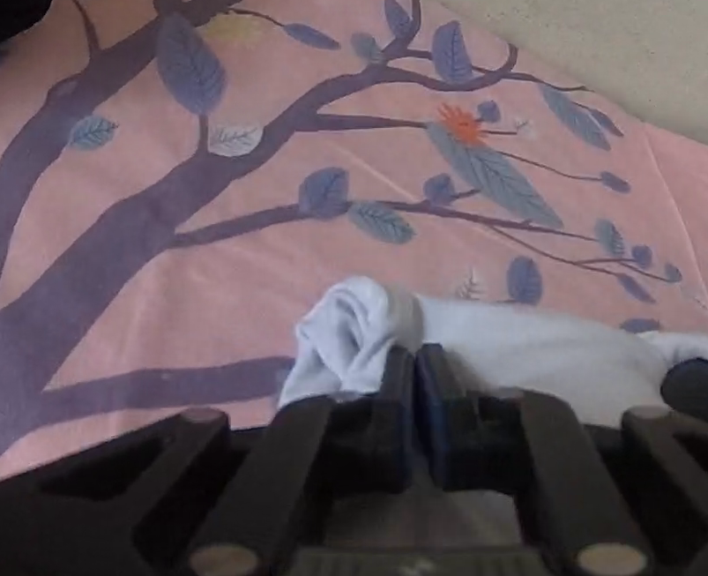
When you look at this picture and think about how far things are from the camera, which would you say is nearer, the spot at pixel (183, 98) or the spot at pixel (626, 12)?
spot at pixel (183, 98)
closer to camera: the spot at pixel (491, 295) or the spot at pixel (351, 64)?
spot at pixel (491, 295)
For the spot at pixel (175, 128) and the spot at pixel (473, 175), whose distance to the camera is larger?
spot at pixel (473, 175)
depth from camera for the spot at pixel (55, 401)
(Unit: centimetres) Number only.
14.4
